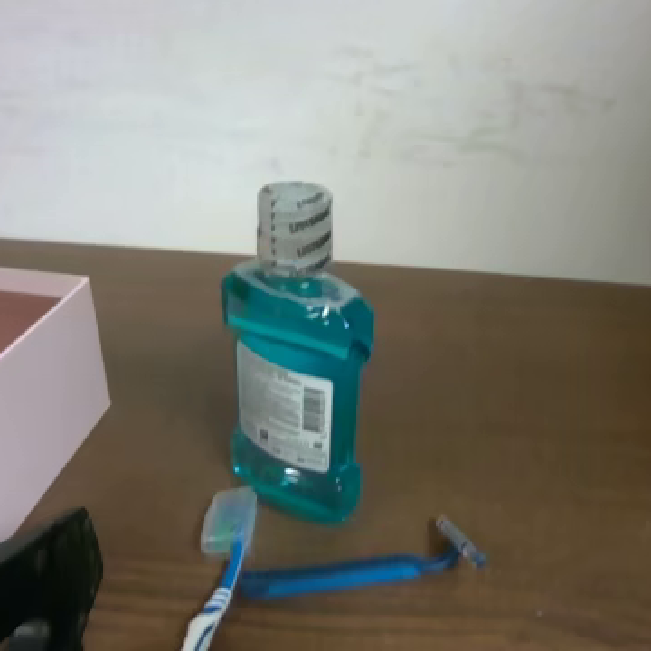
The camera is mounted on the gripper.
Prompt: Which is closer to the fingertips of the gripper in this image, the blue razor seen at (377, 570) or the teal bottle seen at (297, 364)?
Response: teal bottle

Prompt: Someone wants to drag the blue razor seen at (377, 570) to the toothbrush seen at (228, 523). Do they drag it right or left in the picture?
Response: left

Prompt: To drag the teal bottle seen at (297, 364) across to the toothbrush seen at (228, 523), does it go up or down in the image?
Response: down

